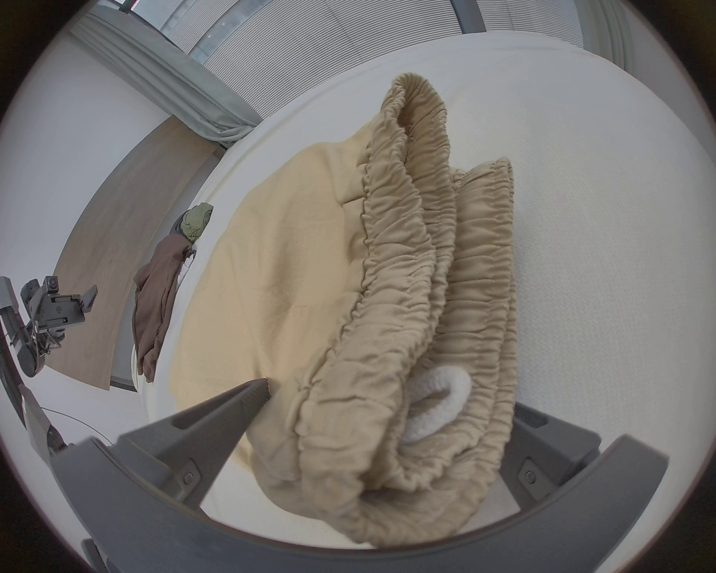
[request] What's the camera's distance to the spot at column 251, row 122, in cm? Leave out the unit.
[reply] 85.6
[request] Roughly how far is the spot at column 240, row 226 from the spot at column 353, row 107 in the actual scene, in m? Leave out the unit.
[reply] 0.269
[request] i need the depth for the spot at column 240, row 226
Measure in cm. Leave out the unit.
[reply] 14.9
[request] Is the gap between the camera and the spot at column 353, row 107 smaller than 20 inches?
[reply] yes
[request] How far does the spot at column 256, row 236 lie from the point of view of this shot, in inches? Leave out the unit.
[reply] 5.1
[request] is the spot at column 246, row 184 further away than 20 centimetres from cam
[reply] yes
